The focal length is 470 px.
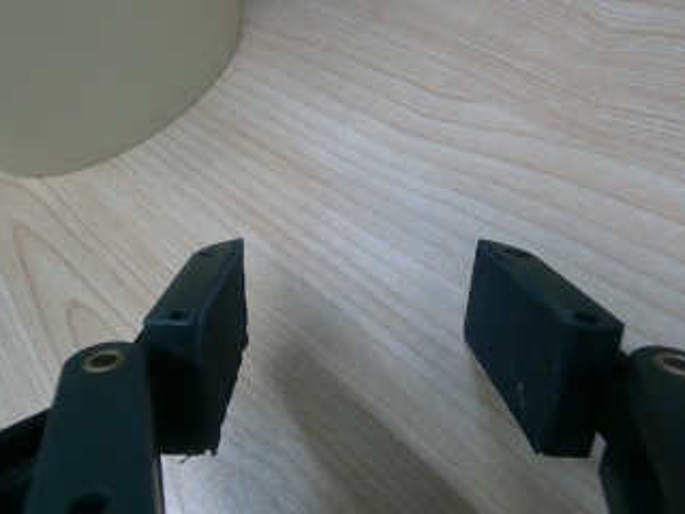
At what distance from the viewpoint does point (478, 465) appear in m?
0.09

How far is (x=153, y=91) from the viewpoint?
6.29 inches

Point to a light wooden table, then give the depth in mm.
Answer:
(521, 138), 136 mm

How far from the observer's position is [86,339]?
12.8 centimetres

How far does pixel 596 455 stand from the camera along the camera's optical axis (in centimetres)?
9.1

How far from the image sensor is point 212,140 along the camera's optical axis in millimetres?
162

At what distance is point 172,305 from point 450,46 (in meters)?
0.14

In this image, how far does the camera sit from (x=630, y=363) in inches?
2.68

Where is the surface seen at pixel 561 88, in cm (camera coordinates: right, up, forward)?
(6.5, 5.0, 14.3)

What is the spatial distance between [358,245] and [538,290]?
59mm

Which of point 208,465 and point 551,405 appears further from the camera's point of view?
point 208,465

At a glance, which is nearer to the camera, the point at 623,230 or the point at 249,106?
the point at 623,230

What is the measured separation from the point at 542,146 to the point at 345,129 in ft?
0.19

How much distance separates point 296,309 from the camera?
0.12 m

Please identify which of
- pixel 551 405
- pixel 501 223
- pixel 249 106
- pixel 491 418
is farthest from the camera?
pixel 249 106

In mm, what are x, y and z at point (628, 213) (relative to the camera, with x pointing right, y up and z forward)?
(69, 11, 118)

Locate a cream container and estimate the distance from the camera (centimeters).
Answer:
[61, 82], 13.9 centimeters

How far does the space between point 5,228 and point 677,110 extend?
0.22 metres

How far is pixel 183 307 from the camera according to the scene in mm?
70
